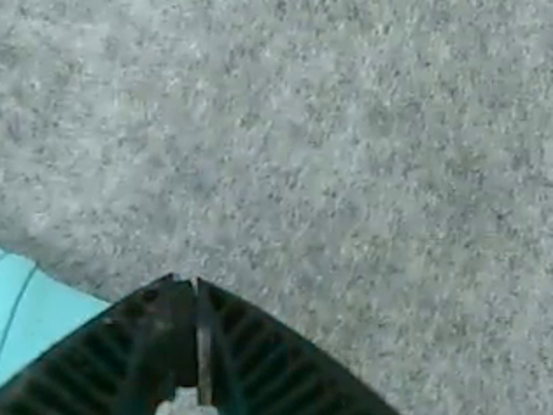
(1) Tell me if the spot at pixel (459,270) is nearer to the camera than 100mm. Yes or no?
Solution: no
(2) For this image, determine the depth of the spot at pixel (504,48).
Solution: approx. 219mm
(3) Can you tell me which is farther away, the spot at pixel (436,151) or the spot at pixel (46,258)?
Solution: the spot at pixel (436,151)
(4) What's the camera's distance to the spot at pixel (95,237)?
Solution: approx. 180mm
